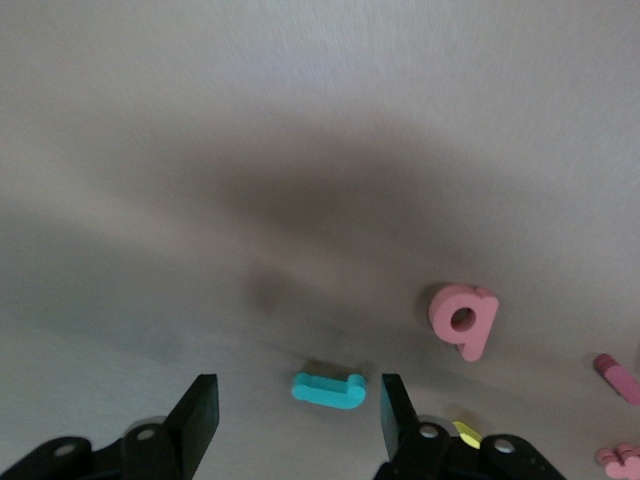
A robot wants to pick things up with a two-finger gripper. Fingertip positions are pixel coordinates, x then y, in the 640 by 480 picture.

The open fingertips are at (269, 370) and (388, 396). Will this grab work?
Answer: Yes

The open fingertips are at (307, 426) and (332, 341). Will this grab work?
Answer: Yes

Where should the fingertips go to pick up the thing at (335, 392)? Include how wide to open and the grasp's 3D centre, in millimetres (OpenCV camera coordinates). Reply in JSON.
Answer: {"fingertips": [[326, 416], [332, 358]], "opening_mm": 35, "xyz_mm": [3, 66, 178]}

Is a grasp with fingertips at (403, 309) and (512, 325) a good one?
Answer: Yes

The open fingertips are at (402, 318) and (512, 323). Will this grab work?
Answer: Yes

